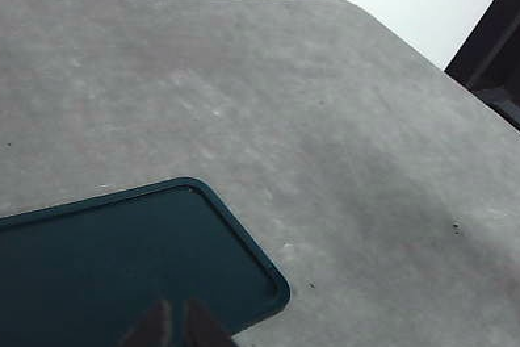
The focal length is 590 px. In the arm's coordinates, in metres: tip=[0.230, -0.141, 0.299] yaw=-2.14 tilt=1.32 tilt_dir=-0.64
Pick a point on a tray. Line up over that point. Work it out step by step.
Tray: pixel (96, 285)
Spot straight below the gripper: below the image
Gap right in the image ≈ 0.006 m
Gap up in the image ≈ 0.247 m
Image right, in the arm's axes = (cos(yaw), sin(yaw)) = (cos(-2.14), sin(-2.14)) = (-0.539, -0.842)
Image up, in the arm's axes = (-sin(yaw), cos(yaw)) = (0.842, -0.539)
Move = gap right × image right + gap up × image up = 0.006 × (-0.539, -0.842) + 0.247 × (0.842, -0.539) = (0.205, -0.138) m
Target = tip + move = (0.230, -0.141) + (0.205, -0.138) = (0.435, -0.279) m
Distance to move = √(0.205² + (-0.138)²) = 0.247 m
Lined up already (within 0.02 m)? 0.247 ≥ 0.02, so no
